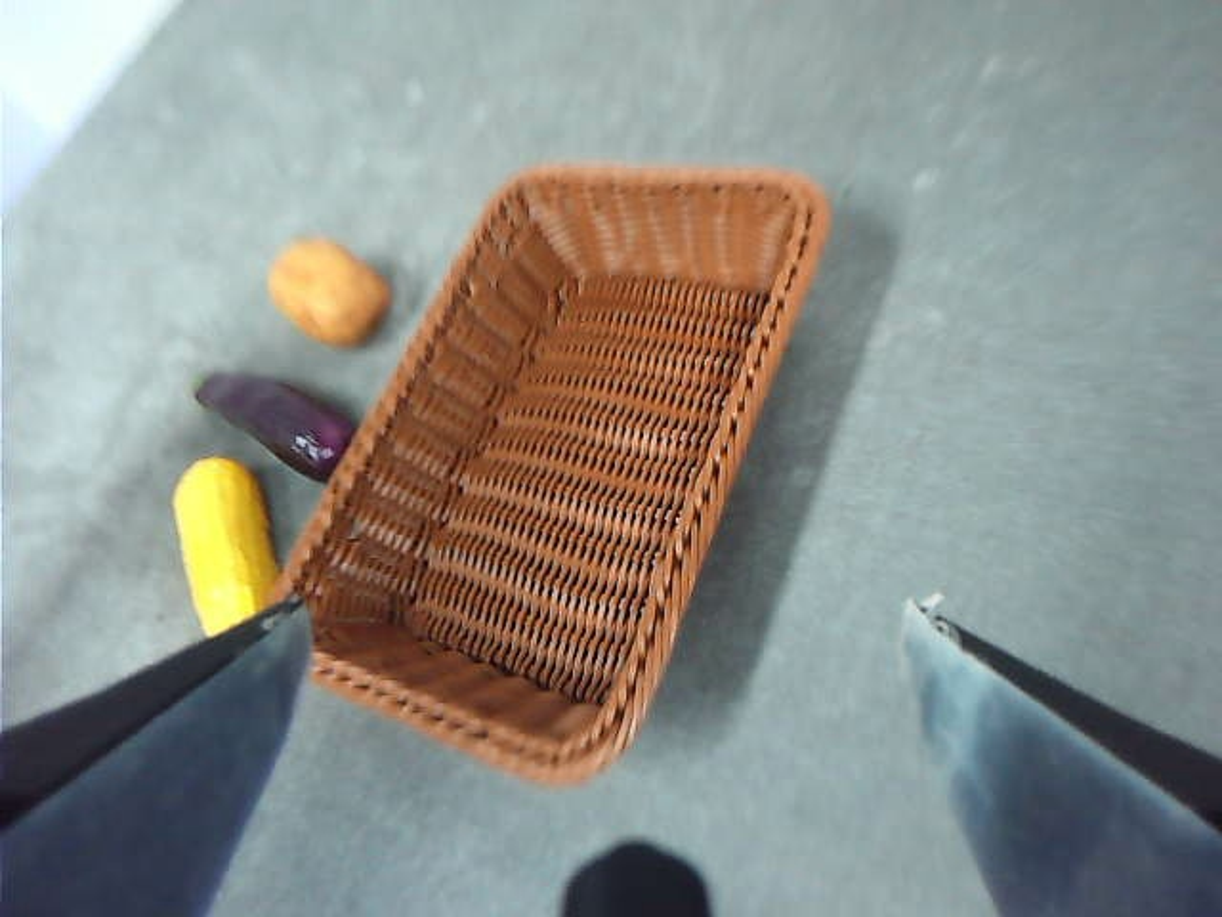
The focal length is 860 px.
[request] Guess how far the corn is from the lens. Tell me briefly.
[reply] Close to 19.0 inches.
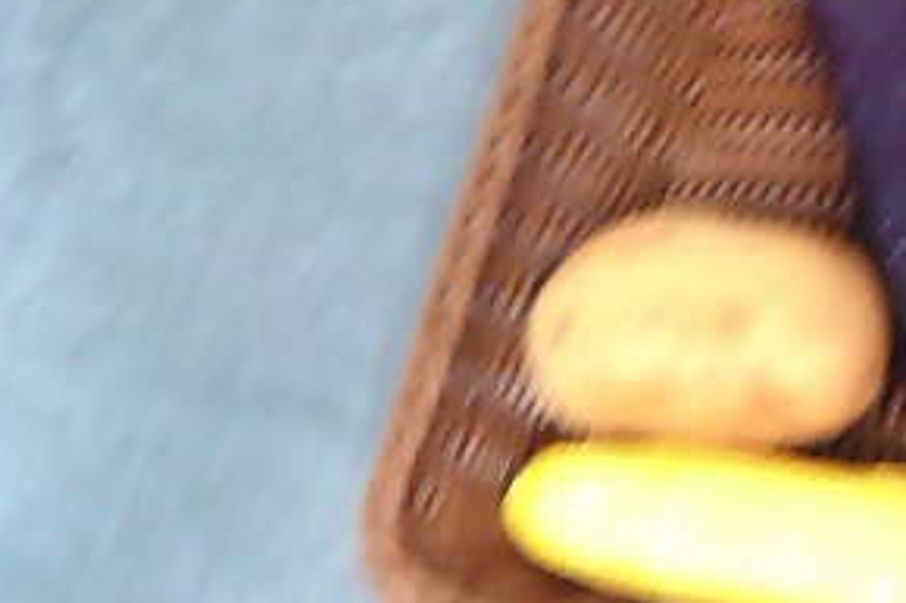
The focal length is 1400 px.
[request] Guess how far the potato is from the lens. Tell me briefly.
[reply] Close to 13.1 inches.
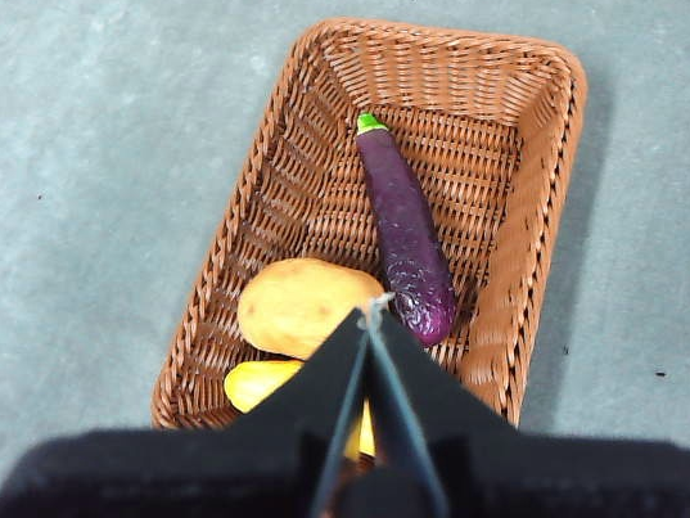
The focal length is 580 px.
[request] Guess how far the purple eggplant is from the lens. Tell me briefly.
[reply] Close to 13.1 inches.
